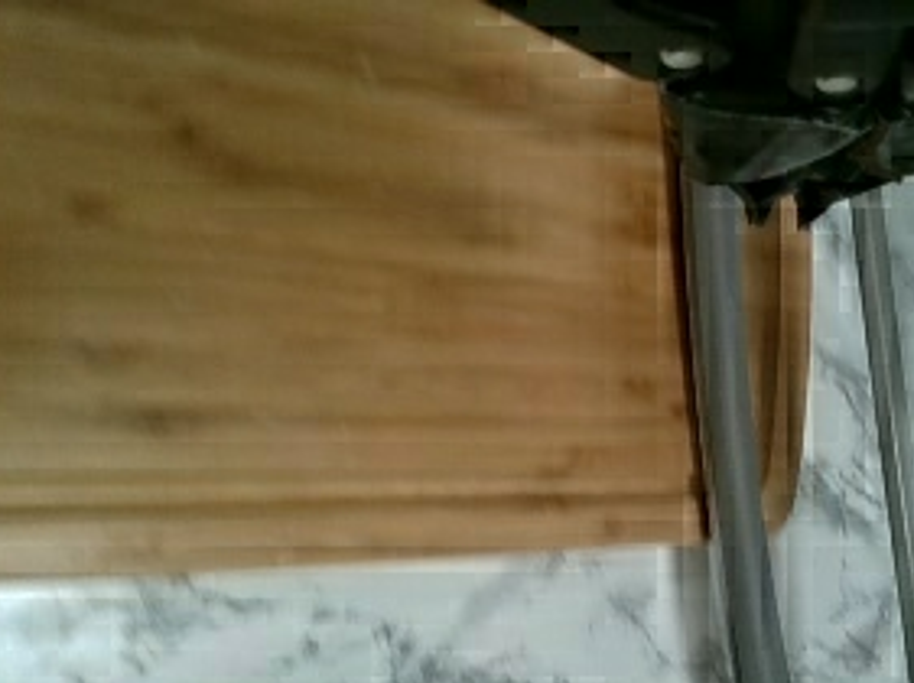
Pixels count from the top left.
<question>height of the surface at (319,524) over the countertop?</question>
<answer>Its height is 1.6 cm.</answer>
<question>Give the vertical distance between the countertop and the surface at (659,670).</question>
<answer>It's 0.0 cm up.</answer>
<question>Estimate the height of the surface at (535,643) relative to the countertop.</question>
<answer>It's 0.0 cm up.</answer>
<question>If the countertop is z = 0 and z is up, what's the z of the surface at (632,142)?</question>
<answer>Its height is 1.5 cm.</answer>
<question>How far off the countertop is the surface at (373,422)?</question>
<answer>It's 1.6 cm up.</answer>
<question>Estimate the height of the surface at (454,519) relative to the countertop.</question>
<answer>Its height is 1.7 cm.</answer>
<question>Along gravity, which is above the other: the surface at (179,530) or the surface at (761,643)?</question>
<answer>The surface at (761,643) is higher.</answer>
